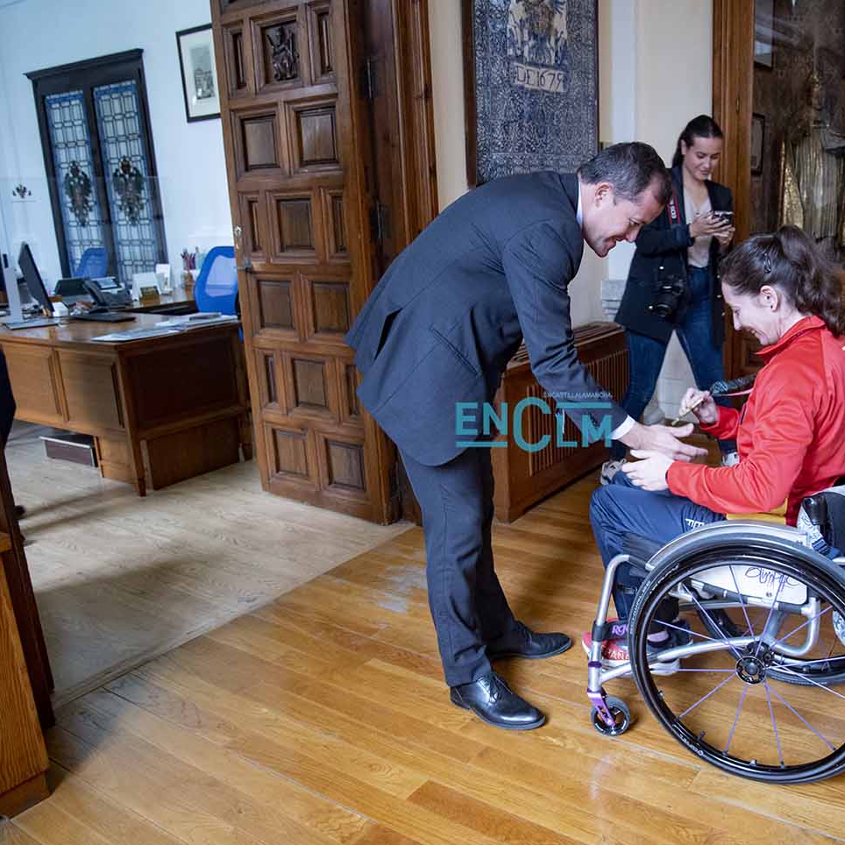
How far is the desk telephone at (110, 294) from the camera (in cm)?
489.5
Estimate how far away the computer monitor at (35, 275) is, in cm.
446.5
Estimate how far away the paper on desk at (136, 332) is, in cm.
369.9
